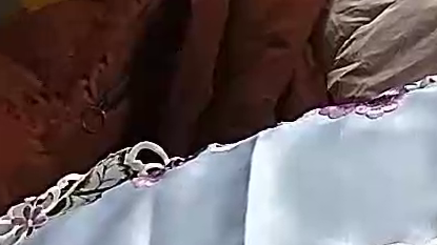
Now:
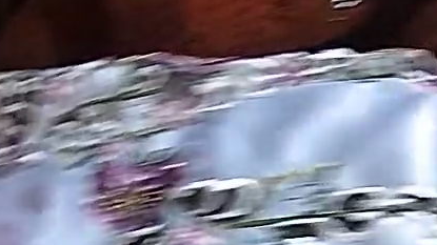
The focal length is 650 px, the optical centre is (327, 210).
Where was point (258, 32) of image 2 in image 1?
[31, 174]
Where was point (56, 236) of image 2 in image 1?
out of view
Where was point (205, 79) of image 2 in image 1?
out of view
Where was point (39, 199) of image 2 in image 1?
out of view
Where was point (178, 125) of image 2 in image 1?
out of view
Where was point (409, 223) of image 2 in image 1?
out of view
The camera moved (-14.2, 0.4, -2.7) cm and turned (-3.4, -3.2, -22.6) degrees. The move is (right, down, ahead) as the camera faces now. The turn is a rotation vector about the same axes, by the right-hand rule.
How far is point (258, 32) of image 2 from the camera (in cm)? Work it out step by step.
Same point in image 1: (31, 174)
Lens distortion: too large to triangulate
Depth ≈ 60.8 cm
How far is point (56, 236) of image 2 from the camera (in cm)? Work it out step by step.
Same point in image 1: out of view, so can't triangulate
Depth ≈ 35.1 cm
